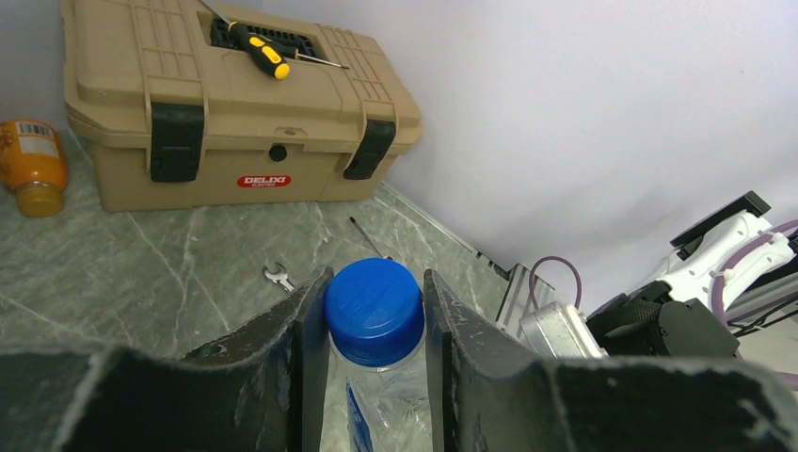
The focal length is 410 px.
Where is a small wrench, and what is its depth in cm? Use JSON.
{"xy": [279, 275], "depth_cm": 58.7}
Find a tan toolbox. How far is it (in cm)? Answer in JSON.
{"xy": [235, 104], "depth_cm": 46.8}
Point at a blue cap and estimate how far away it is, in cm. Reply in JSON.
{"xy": [374, 309], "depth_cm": 12.0}
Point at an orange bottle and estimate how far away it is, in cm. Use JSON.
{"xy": [33, 160], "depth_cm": 47.9}
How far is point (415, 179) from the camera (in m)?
0.842
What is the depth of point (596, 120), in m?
0.638
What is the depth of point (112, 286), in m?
0.483
